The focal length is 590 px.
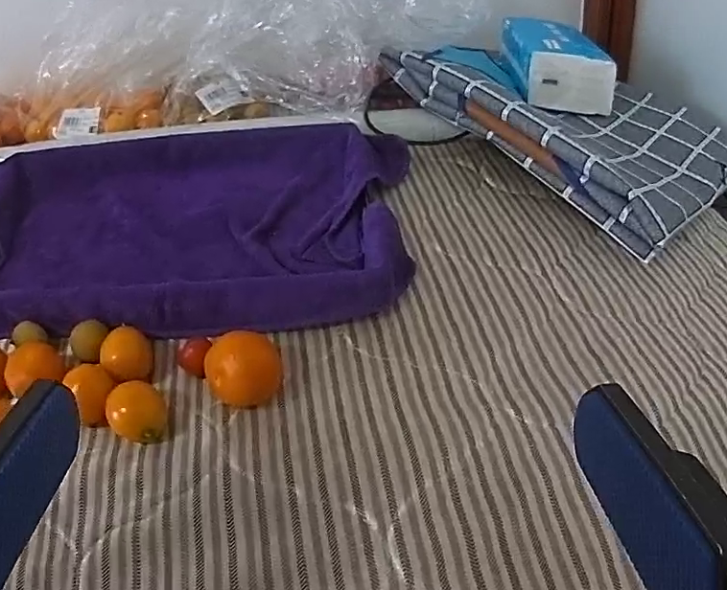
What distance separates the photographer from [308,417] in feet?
1.048

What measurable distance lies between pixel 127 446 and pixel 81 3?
49.3cm

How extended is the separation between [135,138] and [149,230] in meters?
0.113

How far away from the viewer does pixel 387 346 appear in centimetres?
35.8

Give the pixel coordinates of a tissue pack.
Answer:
[559, 63]

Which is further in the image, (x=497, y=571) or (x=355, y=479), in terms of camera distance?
(x=355, y=479)

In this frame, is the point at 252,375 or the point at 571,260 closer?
the point at 252,375

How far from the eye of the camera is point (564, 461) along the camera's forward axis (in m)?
0.291

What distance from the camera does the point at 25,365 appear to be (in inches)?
12.05

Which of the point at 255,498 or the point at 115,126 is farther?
the point at 115,126

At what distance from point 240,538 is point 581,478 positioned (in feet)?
0.568

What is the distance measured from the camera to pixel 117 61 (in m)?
0.564

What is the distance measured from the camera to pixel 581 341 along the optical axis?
1.172 feet

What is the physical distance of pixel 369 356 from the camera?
0.353 metres

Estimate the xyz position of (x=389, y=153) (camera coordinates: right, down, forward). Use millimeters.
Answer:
(23, -120, 492)

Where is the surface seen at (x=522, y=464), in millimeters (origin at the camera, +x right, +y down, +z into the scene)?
(83, 89, 292)

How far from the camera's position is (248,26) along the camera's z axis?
546 mm

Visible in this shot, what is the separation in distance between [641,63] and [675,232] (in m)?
0.372

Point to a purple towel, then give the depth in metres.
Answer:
(171, 225), 0.437 metres
